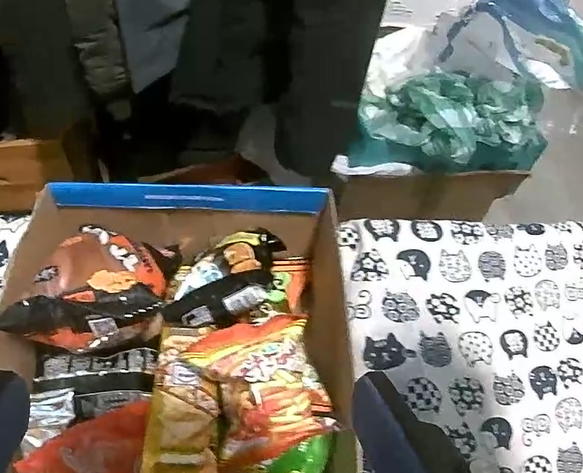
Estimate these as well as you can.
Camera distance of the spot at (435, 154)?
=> 22.2 inches.
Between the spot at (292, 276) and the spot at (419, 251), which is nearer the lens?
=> The spot at (292, 276).
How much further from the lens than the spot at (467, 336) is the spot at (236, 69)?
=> 8.7 inches.
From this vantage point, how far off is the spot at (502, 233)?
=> 18.7 inches.
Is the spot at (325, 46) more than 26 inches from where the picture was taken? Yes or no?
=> No.
